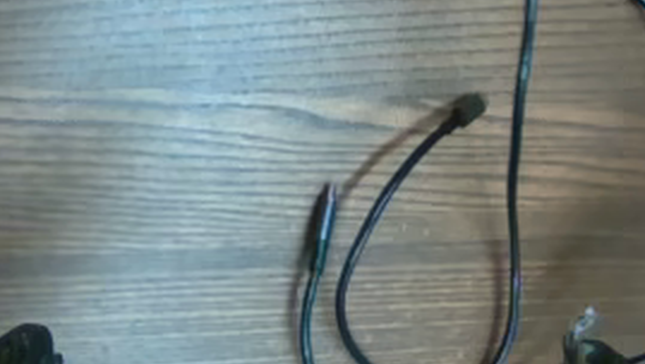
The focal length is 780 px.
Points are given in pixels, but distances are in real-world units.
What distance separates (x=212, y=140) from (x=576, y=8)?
212mm

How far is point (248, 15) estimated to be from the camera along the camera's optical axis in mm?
358

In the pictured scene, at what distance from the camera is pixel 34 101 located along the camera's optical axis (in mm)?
331

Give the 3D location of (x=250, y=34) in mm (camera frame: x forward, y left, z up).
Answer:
(360, 34, 69)

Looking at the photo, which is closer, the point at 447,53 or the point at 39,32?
the point at 39,32

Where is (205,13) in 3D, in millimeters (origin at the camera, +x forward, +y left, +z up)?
(351, 54, 78)

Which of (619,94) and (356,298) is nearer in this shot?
(356,298)

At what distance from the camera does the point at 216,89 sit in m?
0.36

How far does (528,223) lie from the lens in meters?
0.42

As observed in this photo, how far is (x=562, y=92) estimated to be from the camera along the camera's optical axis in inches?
16.60

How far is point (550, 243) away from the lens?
1.414ft

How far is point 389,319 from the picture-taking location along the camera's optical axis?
0.40 metres

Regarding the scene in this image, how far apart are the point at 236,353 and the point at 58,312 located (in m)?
0.08

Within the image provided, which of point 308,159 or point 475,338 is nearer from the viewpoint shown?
point 308,159

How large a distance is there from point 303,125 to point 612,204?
0.19m

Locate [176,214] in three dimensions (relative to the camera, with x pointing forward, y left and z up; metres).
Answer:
(0.359, 0.067, -0.014)

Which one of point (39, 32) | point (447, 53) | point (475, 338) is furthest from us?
point (475, 338)

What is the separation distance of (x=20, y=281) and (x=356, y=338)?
6.35 inches

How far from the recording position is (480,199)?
412 millimetres

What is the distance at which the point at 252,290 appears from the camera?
0.38m

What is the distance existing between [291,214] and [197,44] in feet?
0.30

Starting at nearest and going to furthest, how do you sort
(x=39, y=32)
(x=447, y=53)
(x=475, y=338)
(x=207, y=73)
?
(x=39, y=32), (x=207, y=73), (x=447, y=53), (x=475, y=338)

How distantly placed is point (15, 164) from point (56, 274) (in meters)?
0.05
